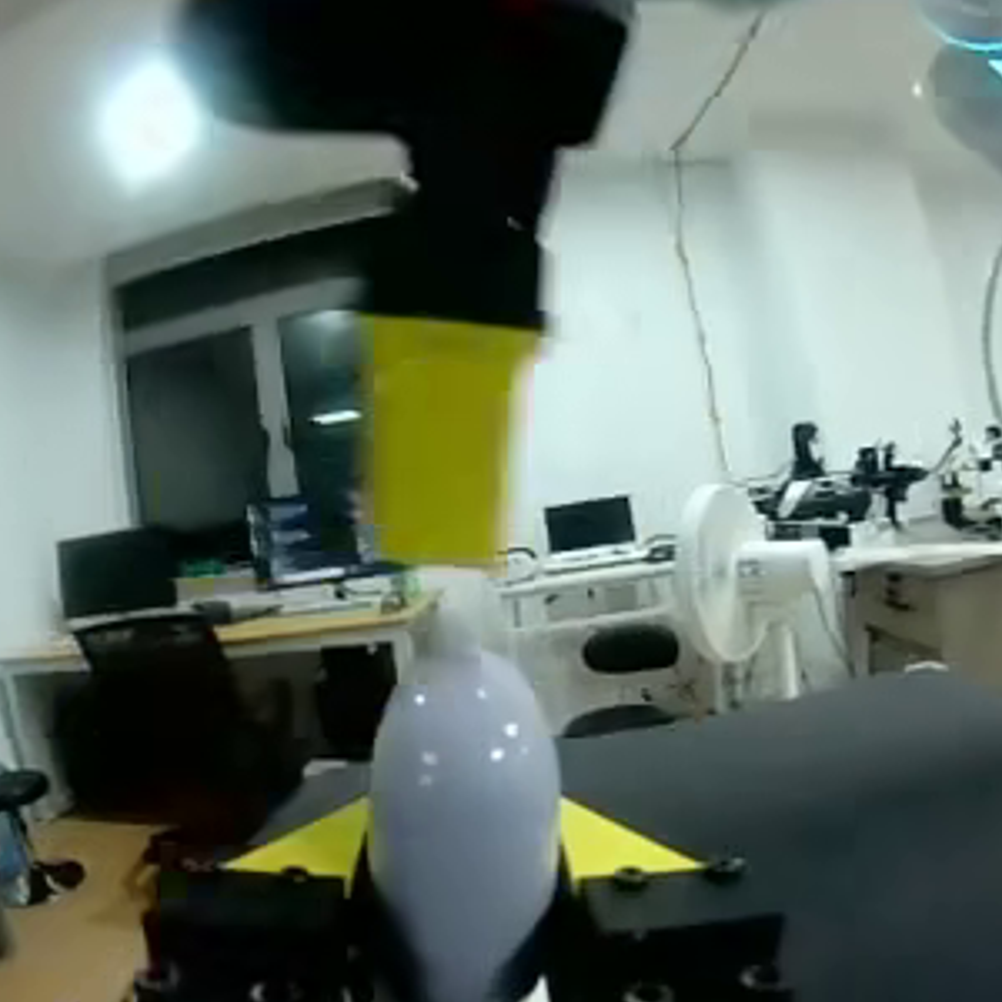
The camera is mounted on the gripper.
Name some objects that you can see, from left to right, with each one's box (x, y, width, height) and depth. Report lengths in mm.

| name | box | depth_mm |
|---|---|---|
| black computer monitor | [57, 528, 120, 90] | 2388 |
| black office chair | [70, 611, 234, 241] | 1809 |
| black computer monitor | [247, 494, 120, 94] | 2329 |
| black computer monitor | [544, 494, 91, 60] | 2475 |
| black office chair | [561, 621, 120, 117] | 1934 |
| white electric fan | [675, 484, 150, 207] | 1185 |

